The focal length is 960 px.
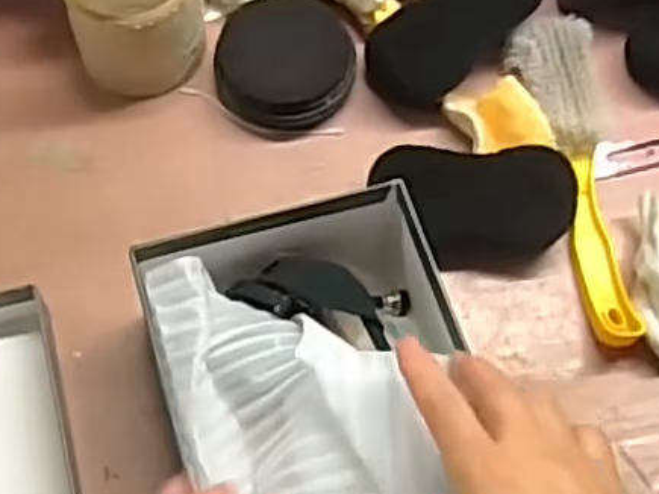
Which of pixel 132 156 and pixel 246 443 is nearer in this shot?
pixel 246 443

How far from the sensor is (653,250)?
58.2 cm

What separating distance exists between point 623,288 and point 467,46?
0.19 meters

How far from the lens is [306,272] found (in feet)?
1.83

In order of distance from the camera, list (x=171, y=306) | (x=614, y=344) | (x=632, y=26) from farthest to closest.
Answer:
(x=632, y=26) > (x=614, y=344) > (x=171, y=306)

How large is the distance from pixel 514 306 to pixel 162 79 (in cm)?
27.1

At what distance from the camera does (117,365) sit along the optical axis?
0.57 metres

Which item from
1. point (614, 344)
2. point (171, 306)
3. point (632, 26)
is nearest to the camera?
point (171, 306)

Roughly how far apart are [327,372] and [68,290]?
0.22 metres

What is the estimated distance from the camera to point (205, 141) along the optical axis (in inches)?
25.15

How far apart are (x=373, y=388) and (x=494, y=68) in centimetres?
29.0

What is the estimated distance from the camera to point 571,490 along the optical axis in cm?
38.0

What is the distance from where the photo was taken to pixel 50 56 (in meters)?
0.67

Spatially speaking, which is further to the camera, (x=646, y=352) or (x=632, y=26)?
(x=632, y=26)

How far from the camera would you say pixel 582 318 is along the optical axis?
1.974ft

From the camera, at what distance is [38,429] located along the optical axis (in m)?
0.55

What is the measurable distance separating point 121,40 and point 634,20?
0.35m

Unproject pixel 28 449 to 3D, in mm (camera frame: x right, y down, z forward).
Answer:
(-176, 118, 546)

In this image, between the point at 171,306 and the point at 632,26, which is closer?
the point at 171,306

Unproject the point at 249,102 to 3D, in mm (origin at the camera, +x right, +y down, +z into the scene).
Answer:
(-54, -96, 640)

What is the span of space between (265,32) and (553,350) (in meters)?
0.27

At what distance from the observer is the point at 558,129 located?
0.62m

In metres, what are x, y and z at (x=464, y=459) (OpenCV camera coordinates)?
(0.055, 0.087, 0.390)
